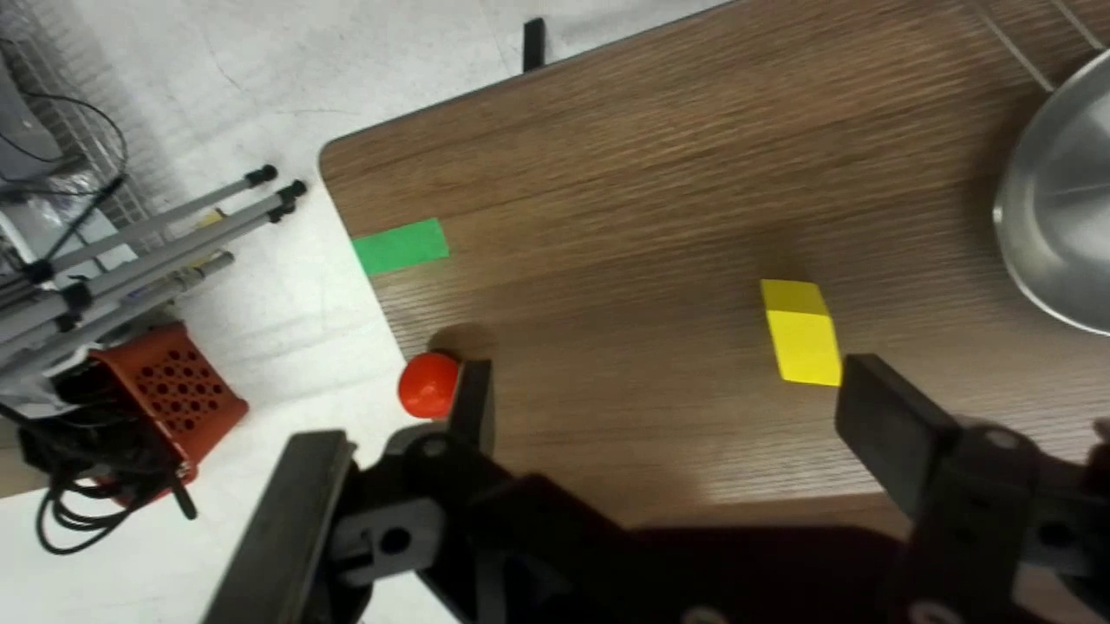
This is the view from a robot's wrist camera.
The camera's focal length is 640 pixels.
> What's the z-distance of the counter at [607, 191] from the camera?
Roughly 34 cm from the viewpoint.
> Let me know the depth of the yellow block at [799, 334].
Close to 30 cm.
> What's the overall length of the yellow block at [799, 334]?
About 5 cm.
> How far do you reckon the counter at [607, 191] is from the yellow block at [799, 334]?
Estimated: 12 cm.
